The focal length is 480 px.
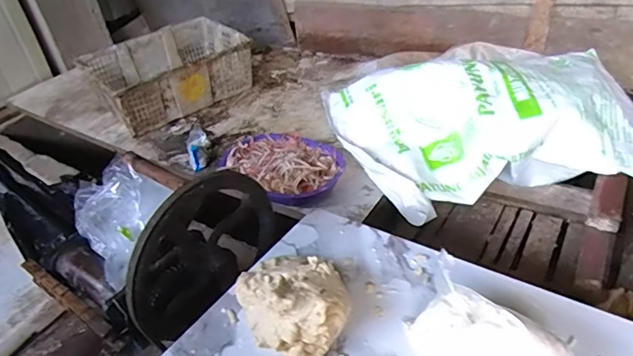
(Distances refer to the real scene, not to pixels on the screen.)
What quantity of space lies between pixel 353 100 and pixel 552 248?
0.591 metres

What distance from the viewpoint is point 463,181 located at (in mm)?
1026

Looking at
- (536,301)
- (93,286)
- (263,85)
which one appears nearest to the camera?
(536,301)

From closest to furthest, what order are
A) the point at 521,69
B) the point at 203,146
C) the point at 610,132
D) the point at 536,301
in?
the point at 536,301, the point at 610,132, the point at 521,69, the point at 203,146

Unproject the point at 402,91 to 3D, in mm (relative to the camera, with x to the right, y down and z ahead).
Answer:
(205, -205, 1135)

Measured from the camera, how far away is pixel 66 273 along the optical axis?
72.1 cm

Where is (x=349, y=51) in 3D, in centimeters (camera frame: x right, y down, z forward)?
(12.3, -47.0, 178.7)

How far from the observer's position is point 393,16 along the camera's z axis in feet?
5.284

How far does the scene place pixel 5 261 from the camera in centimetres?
109.7

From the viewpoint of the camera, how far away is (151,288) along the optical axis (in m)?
0.659

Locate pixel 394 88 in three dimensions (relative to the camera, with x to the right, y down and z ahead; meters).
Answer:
(0.187, -0.215, 1.147)

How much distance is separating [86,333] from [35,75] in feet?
4.191

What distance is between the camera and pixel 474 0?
1436 mm

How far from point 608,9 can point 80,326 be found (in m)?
1.501

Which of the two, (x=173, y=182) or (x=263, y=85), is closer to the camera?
(x=173, y=182)

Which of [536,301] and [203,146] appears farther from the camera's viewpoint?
[203,146]

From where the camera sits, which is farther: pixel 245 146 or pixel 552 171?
pixel 245 146

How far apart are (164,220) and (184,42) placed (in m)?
1.249

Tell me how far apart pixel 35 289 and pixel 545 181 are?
112.0 centimetres

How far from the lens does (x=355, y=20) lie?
1.691 m

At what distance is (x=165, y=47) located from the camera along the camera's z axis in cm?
165.0

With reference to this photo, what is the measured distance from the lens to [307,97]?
1513 millimetres

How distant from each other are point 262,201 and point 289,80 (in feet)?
2.982
